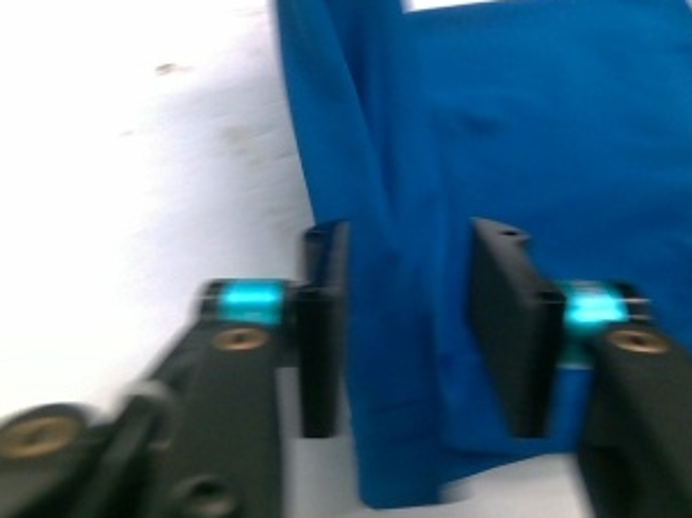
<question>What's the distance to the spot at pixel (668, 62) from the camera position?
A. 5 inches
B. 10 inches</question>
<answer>B</answer>
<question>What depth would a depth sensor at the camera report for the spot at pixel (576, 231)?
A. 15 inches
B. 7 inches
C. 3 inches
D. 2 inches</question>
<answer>B</answer>
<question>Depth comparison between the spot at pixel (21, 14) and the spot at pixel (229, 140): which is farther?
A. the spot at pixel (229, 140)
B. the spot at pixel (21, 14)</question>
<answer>B</answer>
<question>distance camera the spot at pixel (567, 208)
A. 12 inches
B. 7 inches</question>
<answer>B</answer>
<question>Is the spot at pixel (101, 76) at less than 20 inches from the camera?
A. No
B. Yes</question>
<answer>B</answer>
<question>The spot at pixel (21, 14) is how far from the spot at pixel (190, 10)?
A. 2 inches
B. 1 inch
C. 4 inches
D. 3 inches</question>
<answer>D</answer>
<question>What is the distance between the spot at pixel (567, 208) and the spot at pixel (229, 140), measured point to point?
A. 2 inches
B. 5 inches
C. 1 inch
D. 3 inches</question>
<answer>B</answer>
